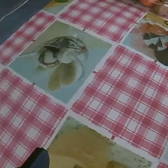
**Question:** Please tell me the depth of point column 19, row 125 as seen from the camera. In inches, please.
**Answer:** Its depth is about 7.9 in.

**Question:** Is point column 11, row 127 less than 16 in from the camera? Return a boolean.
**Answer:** true

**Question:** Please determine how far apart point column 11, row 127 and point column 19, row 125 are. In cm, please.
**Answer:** It comes to 1.1 cm.

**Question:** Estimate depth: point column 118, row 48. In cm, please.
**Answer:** Its depth is about 25.2 cm.

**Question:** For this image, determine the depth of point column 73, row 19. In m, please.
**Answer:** Roughly 0.287 m.

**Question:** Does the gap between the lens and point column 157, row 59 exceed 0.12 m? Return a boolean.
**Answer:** true

